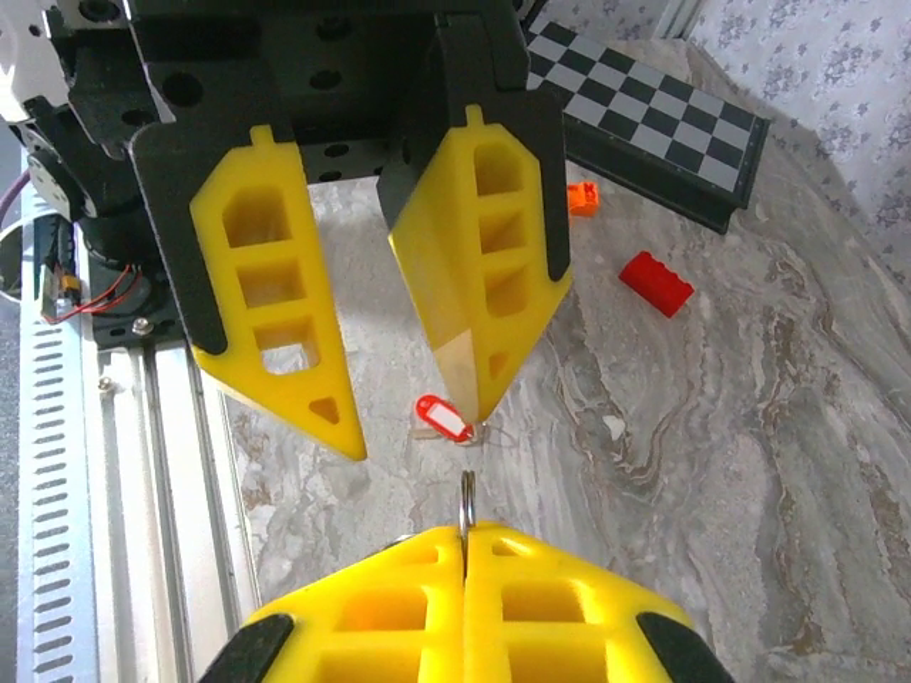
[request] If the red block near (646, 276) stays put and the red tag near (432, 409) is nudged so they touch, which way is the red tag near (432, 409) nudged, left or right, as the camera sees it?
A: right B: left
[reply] A
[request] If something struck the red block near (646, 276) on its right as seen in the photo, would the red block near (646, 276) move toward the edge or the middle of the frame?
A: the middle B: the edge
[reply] A
